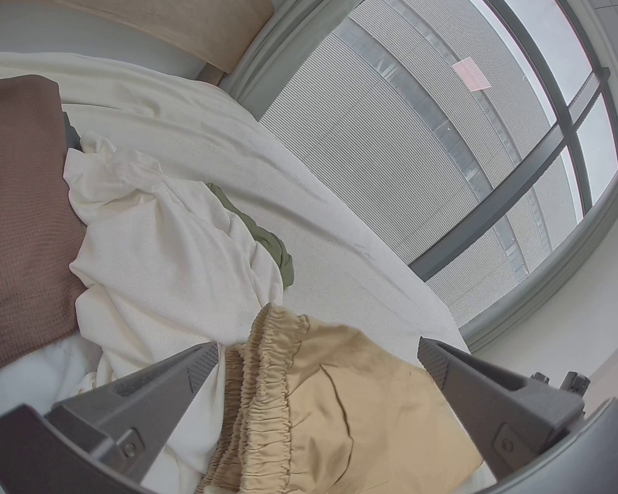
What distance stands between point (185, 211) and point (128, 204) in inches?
1.91

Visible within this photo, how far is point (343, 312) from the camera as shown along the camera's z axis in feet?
1.112

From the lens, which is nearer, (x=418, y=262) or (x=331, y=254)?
(x=331, y=254)

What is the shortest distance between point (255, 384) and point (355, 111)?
1.186 meters

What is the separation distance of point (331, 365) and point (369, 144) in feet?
3.681

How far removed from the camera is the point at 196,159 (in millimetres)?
311

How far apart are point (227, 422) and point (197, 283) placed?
0.298 ft

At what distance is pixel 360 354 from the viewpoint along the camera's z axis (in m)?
0.227

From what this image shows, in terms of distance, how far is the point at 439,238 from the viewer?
1268 millimetres

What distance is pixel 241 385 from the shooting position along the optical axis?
0.117 m

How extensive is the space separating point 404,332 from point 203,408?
47.5 centimetres

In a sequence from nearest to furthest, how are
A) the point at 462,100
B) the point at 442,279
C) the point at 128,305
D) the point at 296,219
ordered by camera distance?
1. the point at 128,305
2. the point at 296,219
3. the point at 462,100
4. the point at 442,279

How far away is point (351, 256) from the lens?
1.761 ft

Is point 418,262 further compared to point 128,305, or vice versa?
point 418,262

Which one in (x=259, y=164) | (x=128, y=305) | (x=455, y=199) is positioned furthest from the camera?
(x=455, y=199)

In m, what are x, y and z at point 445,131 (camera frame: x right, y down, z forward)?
(0.769, -0.646, 0.967)

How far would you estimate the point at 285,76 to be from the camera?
0.801 meters

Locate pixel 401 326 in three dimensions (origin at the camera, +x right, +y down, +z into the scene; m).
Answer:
(0.219, 0.192, 0.471)

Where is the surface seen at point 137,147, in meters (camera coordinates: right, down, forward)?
(-0.229, -0.130, 0.219)

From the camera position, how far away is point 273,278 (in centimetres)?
22.3

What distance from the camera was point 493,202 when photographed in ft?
3.463

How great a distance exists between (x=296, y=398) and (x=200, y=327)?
80 mm
